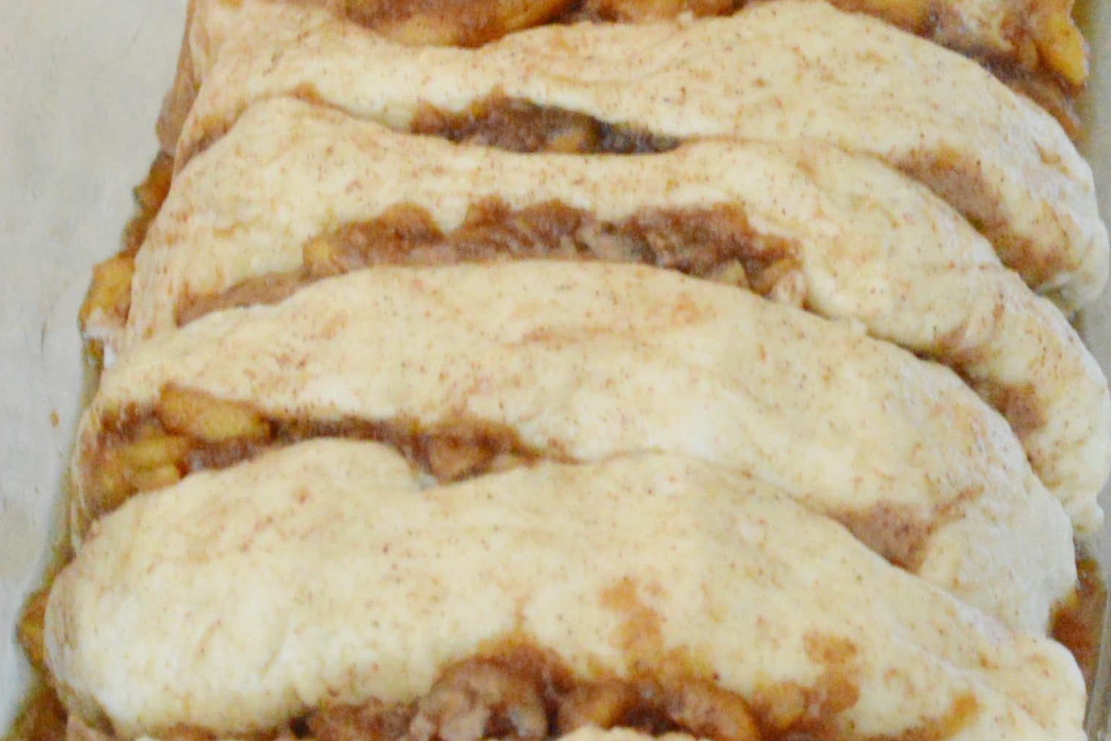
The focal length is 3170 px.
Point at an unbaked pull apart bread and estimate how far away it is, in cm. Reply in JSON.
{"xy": [619, 286], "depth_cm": 31.6}
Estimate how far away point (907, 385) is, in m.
0.316
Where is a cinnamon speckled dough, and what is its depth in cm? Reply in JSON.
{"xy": [564, 592], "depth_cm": 30.0}
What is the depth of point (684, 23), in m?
0.337
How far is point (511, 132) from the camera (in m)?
0.333
